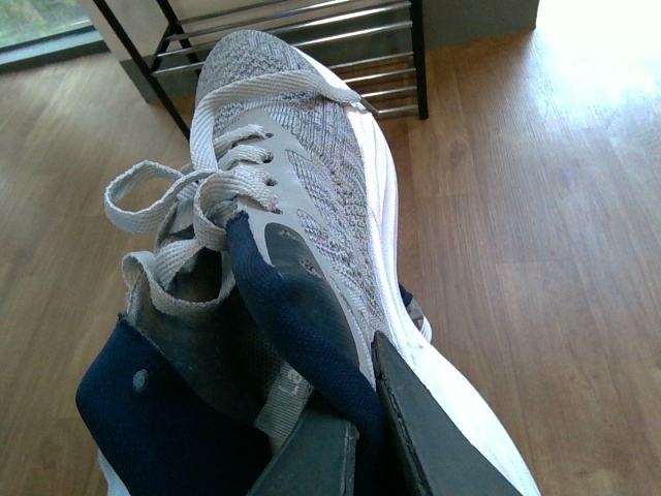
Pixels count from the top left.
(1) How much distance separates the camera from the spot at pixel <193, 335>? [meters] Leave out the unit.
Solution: 0.104
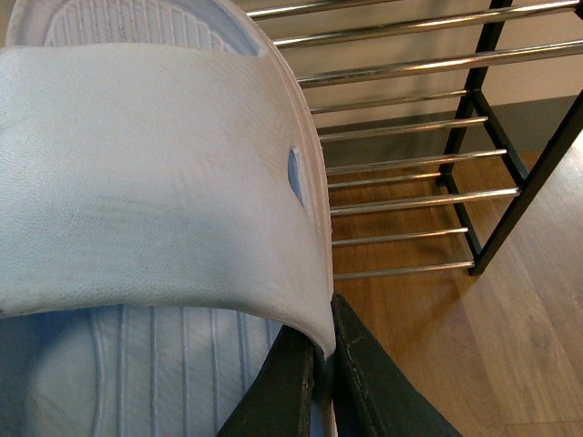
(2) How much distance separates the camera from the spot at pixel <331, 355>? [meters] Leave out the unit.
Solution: 0.078
